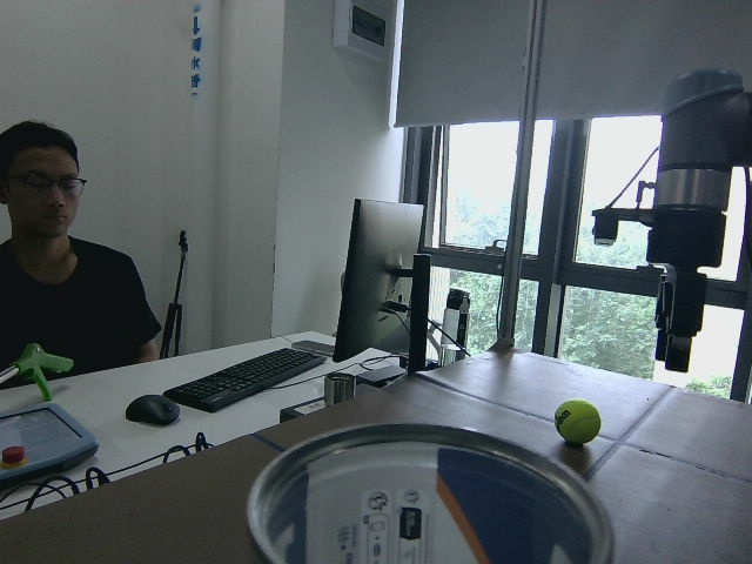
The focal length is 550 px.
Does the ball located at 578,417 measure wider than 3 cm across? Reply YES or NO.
YES
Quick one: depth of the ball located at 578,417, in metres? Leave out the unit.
0.809
